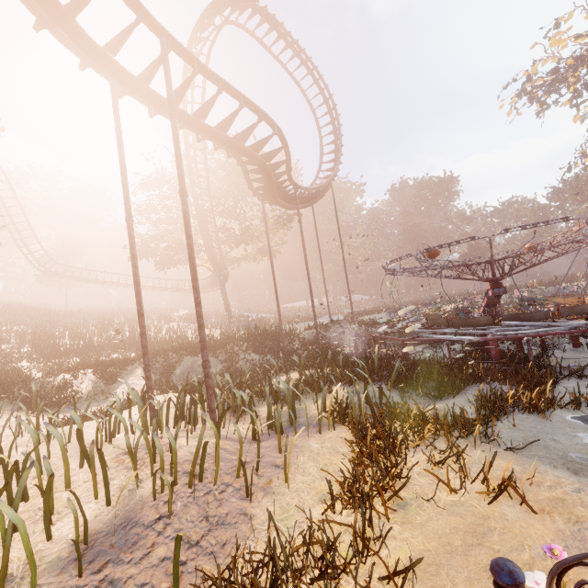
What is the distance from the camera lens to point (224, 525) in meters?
3.87

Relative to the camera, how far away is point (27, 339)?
21.7 meters

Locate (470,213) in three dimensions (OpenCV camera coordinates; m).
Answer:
(39.44, -17.93, 65.56)

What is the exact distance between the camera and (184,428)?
23.0 ft

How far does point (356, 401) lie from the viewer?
7512 millimetres

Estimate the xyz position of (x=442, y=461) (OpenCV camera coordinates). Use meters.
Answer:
(2.11, 2.39, 4.19)

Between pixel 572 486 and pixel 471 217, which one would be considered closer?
pixel 572 486

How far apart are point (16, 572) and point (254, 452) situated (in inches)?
131

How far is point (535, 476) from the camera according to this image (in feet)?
12.6

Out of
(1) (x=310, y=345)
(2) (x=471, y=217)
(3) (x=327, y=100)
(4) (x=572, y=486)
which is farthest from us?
(2) (x=471, y=217)

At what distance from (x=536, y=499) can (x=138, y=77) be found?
11489mm

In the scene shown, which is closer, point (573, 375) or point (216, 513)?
point (216, 513)

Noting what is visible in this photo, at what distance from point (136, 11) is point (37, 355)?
1948 cm

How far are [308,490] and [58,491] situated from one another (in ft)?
12.7

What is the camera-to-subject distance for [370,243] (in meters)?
77.8

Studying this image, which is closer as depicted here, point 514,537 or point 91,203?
point 514,537

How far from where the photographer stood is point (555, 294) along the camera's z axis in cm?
2922

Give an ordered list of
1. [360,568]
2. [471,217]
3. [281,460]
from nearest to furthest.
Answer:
[360,568] → [281,460] → [471,217]

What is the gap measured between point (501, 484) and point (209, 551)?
3642mm

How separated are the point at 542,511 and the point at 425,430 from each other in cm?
195

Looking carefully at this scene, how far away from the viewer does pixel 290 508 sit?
4.07 metres

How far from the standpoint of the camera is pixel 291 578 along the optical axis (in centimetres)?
286

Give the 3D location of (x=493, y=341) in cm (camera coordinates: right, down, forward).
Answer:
(618, 146, 909)
